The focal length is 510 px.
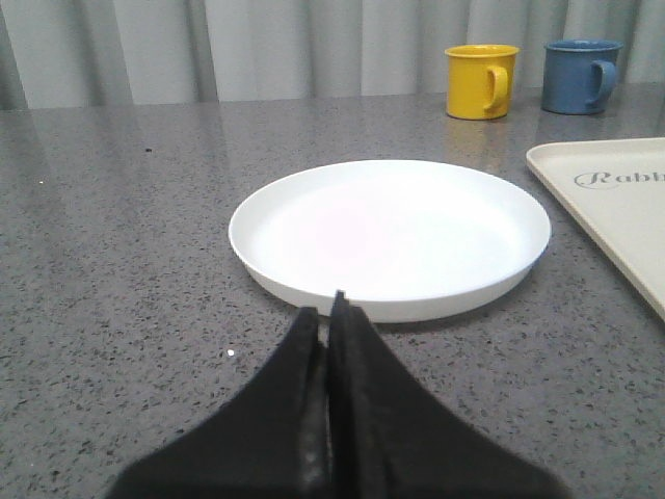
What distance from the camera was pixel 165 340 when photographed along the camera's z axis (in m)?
0.236

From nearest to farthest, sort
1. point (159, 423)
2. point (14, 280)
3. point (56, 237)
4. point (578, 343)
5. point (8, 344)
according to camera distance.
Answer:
point (159, 423), point (578, 343), point (8, 344), point (14, 280), point (56, 237)

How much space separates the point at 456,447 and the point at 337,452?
0.032m

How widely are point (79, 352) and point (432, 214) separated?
8.69 inches

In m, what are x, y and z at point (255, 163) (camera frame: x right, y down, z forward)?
(-0.071, -0.057, 0.463)

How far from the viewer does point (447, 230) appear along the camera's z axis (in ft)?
1.047

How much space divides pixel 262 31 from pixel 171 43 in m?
0.120

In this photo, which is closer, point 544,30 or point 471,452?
point 471,452

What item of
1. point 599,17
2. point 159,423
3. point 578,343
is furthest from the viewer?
point 599,17

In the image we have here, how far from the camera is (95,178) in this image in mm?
444

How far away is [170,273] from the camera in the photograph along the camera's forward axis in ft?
0.954

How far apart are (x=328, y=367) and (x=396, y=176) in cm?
28.9

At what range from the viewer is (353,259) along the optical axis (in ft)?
0.957

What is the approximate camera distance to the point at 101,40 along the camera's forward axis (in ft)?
2.240

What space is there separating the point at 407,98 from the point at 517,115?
0.156 meters

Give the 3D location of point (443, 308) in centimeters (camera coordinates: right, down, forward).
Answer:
(4.9, 3.7, 23.0)

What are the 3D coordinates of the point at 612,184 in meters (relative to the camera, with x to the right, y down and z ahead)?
(0.198, -0.030, 0.365)

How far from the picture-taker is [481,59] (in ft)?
1.691

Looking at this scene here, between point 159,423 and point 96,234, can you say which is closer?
point 159,423

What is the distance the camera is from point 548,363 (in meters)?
0.210

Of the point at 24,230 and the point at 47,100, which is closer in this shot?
the point at 24,230

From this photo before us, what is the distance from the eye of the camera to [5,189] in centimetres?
43.0

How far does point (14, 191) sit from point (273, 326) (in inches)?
12.23
